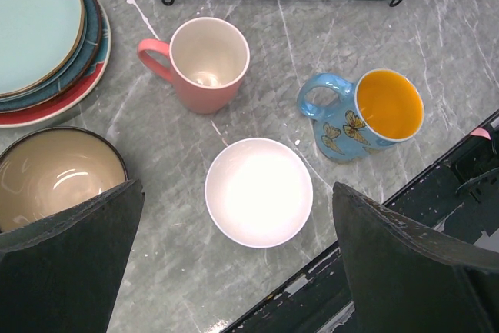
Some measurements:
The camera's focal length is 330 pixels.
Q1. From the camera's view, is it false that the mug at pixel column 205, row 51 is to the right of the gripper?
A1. yes

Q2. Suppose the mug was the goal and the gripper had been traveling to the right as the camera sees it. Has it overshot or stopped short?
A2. overshot

